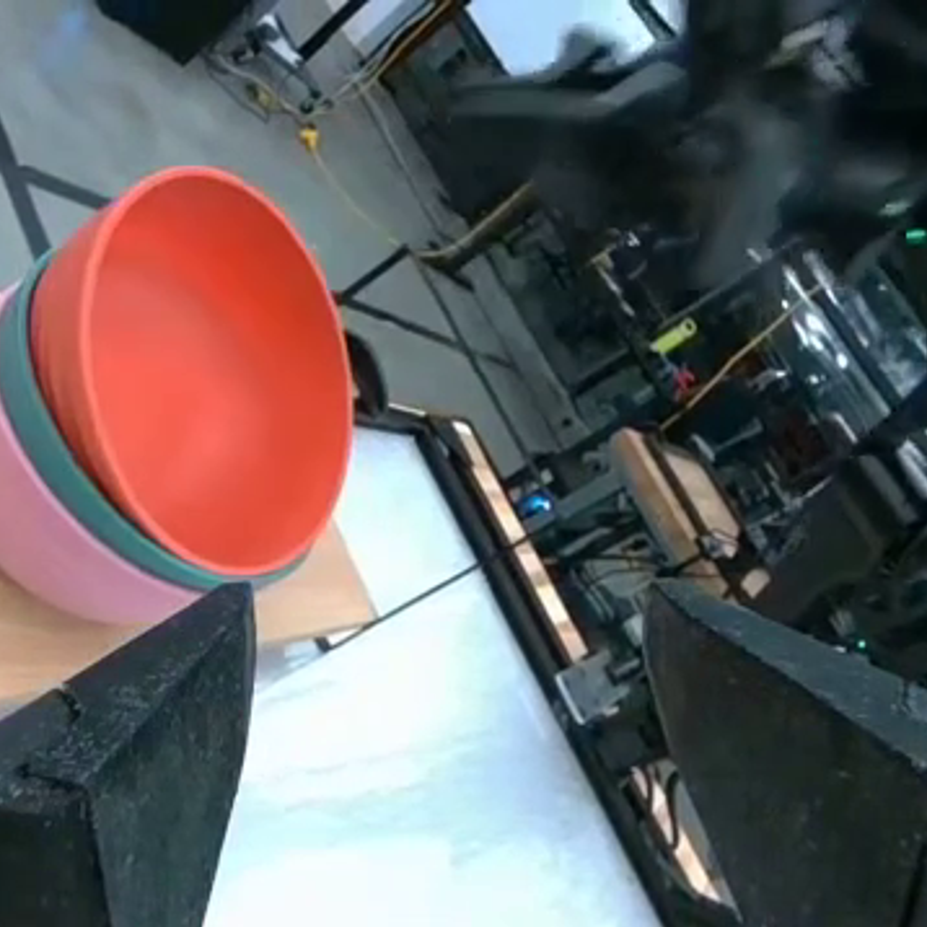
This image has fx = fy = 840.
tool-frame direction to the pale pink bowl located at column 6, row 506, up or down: down
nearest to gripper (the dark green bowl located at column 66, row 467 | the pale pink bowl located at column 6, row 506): dark green bowl
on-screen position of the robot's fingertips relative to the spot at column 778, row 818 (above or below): above
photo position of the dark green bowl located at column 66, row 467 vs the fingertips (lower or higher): higher
